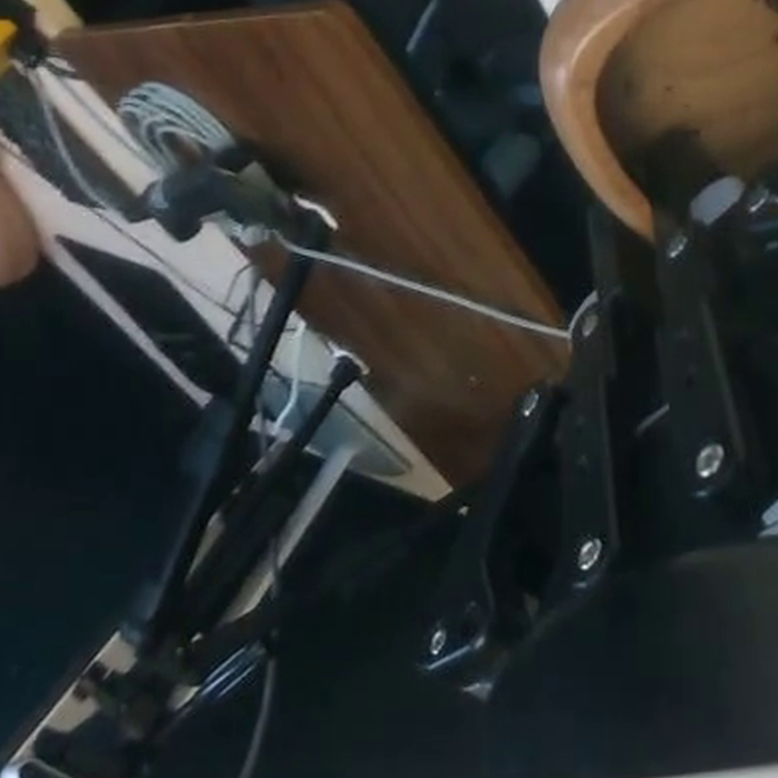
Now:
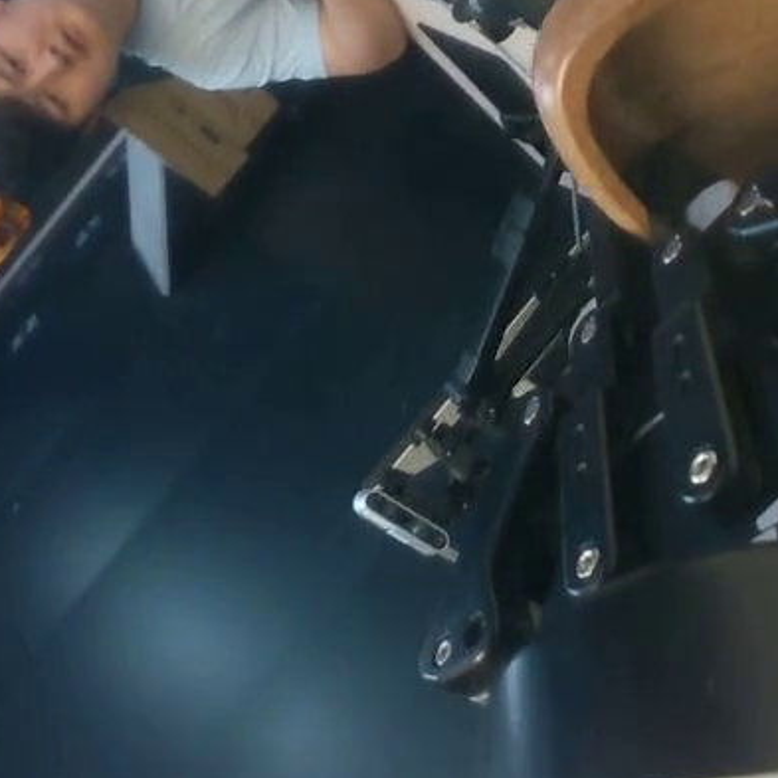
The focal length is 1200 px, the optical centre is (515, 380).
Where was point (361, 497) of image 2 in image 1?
[11, 771]
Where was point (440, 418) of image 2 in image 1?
[111, 663]
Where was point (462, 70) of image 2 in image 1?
[105, 288]
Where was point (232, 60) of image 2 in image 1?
out of view
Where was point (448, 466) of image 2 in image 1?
[121, 723]
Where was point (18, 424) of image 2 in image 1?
out of view
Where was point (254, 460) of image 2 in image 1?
out of view
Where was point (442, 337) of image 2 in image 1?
[61, 585]
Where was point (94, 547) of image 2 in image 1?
out of view
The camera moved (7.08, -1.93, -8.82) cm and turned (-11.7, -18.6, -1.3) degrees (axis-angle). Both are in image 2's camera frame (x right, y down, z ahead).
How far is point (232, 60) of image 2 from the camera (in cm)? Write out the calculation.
In image 1: out of view, so can't triangulate
Estimated depth ≈ 176.0 cm
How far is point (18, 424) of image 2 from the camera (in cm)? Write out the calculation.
In image 1: out of view, so can't triangulate
Estimated depth ≈ 347.2 cm
